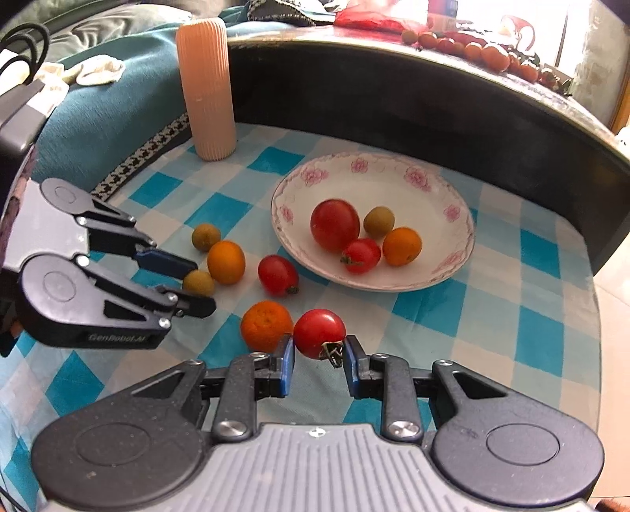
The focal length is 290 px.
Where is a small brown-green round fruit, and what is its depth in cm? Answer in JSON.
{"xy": [379, 221], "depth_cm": 24.8}
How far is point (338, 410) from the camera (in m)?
0.179
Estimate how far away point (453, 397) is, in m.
0.066
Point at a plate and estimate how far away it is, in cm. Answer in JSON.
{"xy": [425, 203], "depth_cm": 28.5}
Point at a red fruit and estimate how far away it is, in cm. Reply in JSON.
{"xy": [278, 278], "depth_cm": 21.8}
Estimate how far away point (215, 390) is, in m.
0.087
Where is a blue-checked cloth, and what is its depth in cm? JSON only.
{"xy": [517, 315], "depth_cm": 21.5}
